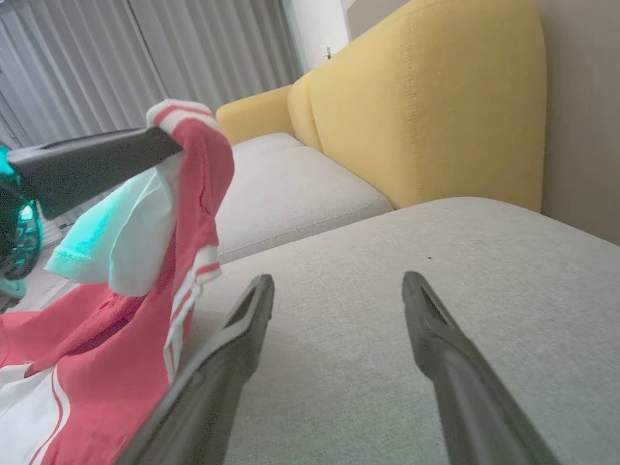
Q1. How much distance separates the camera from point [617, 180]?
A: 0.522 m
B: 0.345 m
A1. A

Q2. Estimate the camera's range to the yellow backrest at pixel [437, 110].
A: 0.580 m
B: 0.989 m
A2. A

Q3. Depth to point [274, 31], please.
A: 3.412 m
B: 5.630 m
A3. A

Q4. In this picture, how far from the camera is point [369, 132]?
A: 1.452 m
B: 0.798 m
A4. B

